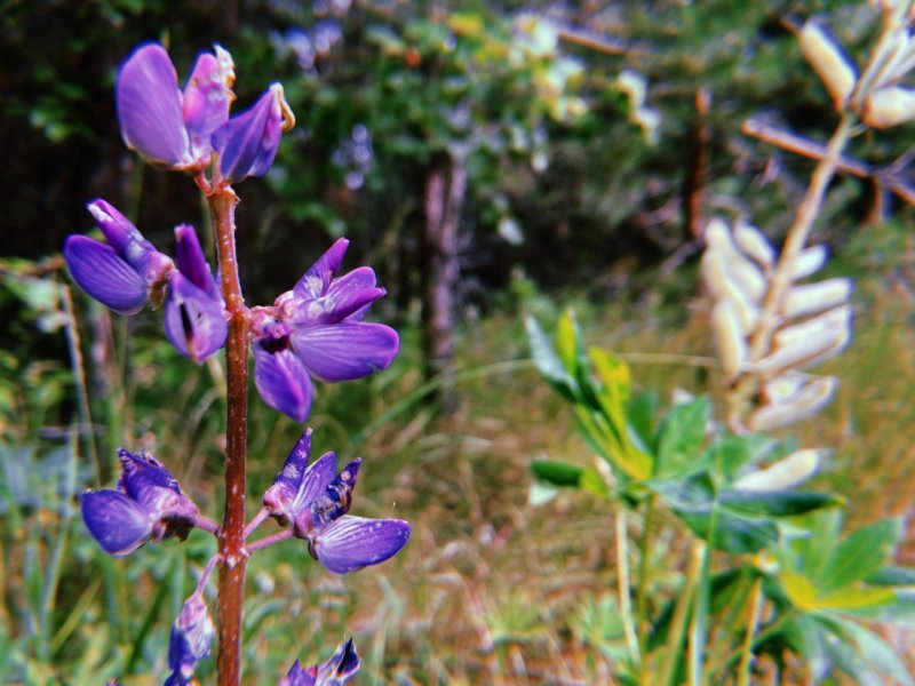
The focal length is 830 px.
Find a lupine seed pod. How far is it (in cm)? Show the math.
Location: (795, 406)
Edges: (749, 429), (837, 384)
Span in the image = sqrt((837 - 749)^2 + (429 - 384)^2) = 99 px
Real span ≈ 3.7 cm
Depth = focal length * real span / span in the image = 830 * 3.7 / 99 = 31.0 cm
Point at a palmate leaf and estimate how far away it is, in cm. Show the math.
Location: (733, 510)
Edges: (649, 485), (829, 505)
Span in the image = sqrt((829 - 649)^2 + (505 - 485)^2) = 181 px
Real span ≈ 6.5 cm
Depth = focal length * real span / span in the image = 830 * 6.5 / 181 = 29.8 cm
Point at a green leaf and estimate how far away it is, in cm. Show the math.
Location: (777, 502)
Edges: (718, 501), (841, 501)
Span in the image = 841 - 718 = 123 px
Real span ≈ 4.3 cm
Depth = focal length * real span / span in the image = 830 * 4.3 / 123 = 29.0 cm
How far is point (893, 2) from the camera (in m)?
0.293
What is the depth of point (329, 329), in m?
0.207
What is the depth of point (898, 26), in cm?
29.3
